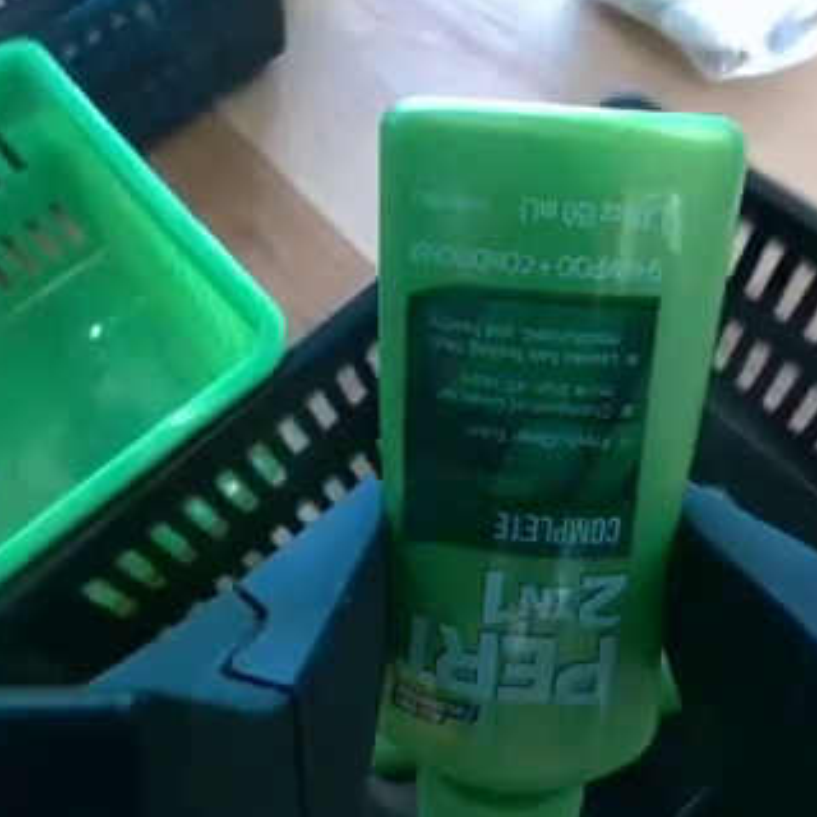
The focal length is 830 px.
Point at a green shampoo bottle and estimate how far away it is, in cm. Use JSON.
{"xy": [557, 205], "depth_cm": 7.8}
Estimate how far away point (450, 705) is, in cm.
9.3
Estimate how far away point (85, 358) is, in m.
0.21
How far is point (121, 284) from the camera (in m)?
0.21
